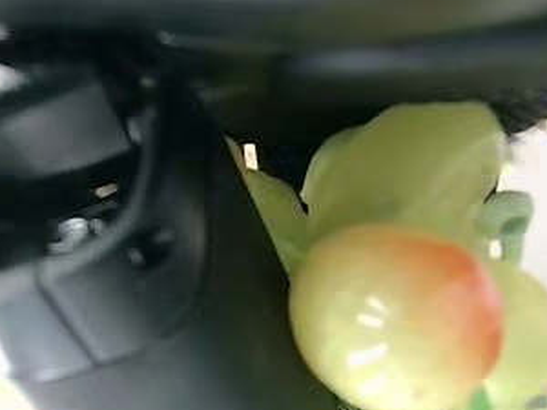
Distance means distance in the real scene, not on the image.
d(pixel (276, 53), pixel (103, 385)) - 0.04m
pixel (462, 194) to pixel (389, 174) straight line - 0.01m
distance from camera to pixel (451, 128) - 0.08m
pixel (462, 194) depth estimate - 0.08m
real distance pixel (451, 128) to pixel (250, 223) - 0.03m
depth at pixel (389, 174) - 0.08m
